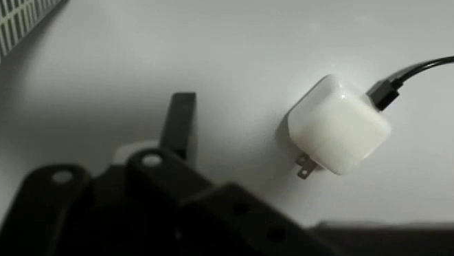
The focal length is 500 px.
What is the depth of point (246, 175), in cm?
33.4
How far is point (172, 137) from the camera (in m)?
0.128
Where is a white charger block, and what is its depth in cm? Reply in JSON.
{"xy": [339, 128], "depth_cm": 28.7}
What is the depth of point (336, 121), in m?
0.286
